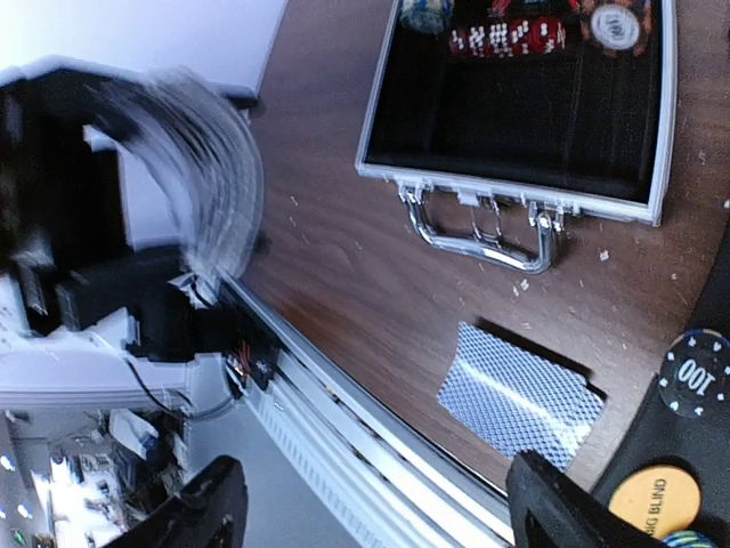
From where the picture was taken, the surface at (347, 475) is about 0.315m away.
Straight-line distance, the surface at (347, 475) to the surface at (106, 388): 0.537m.
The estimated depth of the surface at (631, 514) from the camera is 0.137m.
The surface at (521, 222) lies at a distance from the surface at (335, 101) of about 0.243m.
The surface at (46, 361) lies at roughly 0.495m from the camera.
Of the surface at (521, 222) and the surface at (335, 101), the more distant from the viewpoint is the surface at (335, 101).
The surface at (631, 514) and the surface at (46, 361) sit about 0.781m from each other.
